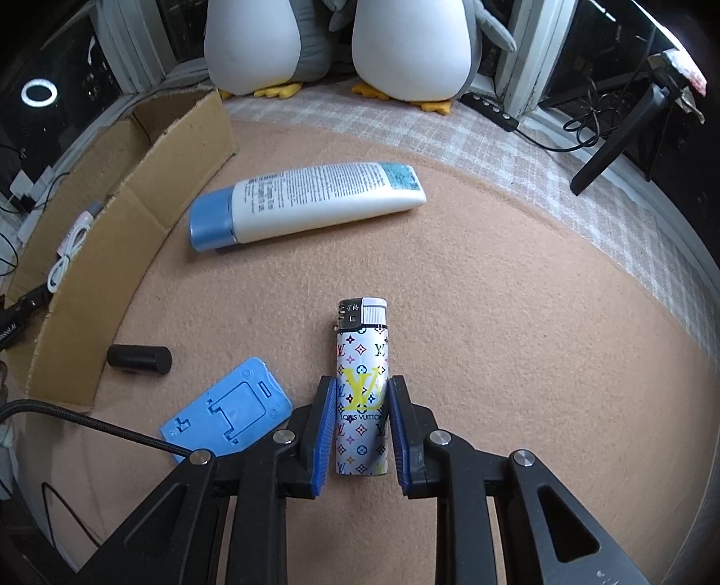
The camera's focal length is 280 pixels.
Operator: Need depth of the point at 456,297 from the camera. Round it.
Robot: 15 cm
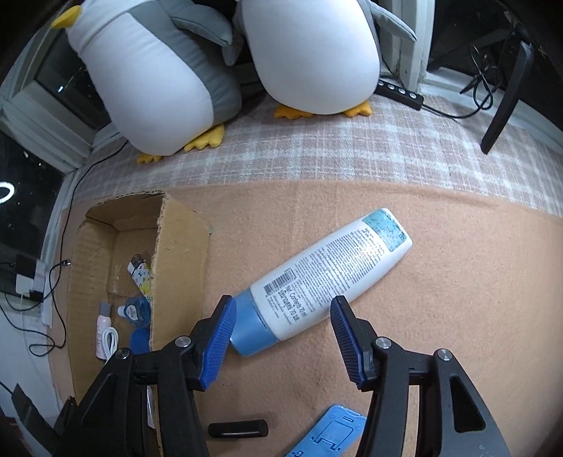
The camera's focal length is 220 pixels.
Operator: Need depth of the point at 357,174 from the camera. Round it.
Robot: 18 cm
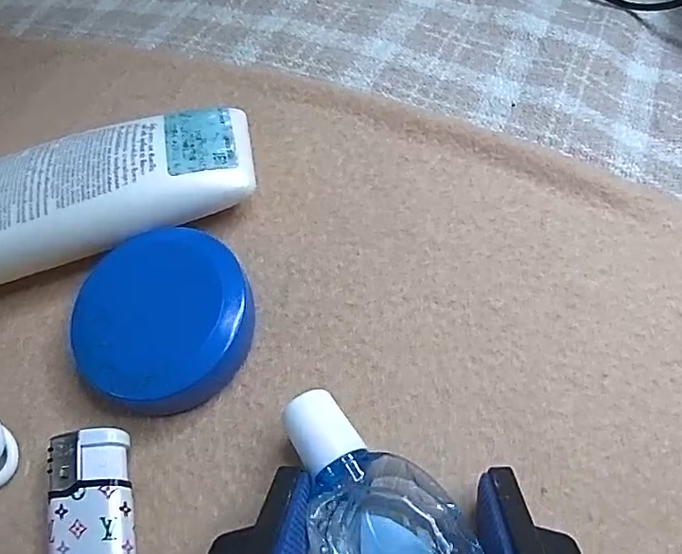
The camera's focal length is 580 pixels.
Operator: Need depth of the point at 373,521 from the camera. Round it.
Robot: 10 cm
